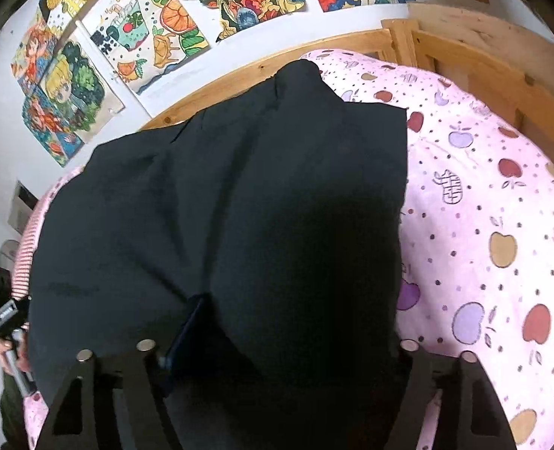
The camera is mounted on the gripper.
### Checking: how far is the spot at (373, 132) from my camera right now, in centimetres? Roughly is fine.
13 cm

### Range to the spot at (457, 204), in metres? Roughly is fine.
0.09 m

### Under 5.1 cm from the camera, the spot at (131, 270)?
No

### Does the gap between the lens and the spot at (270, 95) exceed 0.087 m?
Yes

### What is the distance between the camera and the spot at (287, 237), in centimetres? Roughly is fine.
10 cm

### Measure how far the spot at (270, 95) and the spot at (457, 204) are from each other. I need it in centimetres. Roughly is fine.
14 cm

